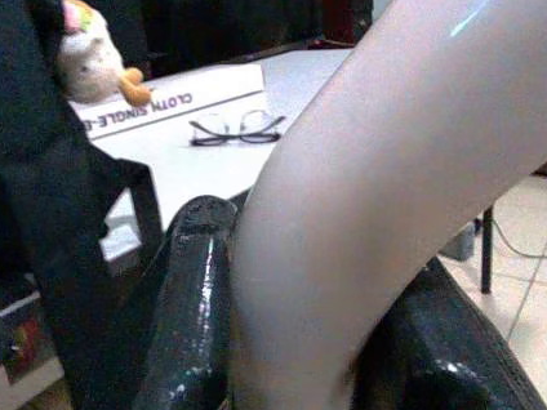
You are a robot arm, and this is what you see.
Prompt: Give the depth of point (188, 214) relative to the camera.
Options: 5 centimeters | 8 centimeters | 3 centimeters | 2 centimeters
Response: 8 centimeters

Prompt: How far is point (345, 124) from where the picture was taken?
Options: 6 centimeters | 13 centimeters | 9 centimeters | 18 centimeters
Response: 6 centimeters

Prompt: Of point (27, 215) and point (159, 264), which lies nearer to the camera?
Options: point (27, 215) | point (159, 264)
Response: point (159, 264)

Prompt: Give me the range from the camera to point (374, 297).
Options: 6 centimeters | 5 centimeters
Response: 6 centimeters

Prompt: Which one's nearer, point (336, 232) or point (27, 139)?
Options: point (336, 232) | point (27, 139)
Response: point (336, 232)

Prompt: Give the 3D distance separating point (27, 215) and point (159, 264).
Options: 46 centimeters | 11 centimeters | 22 centimeters | 5 centimeters
Response: 22 centimeters

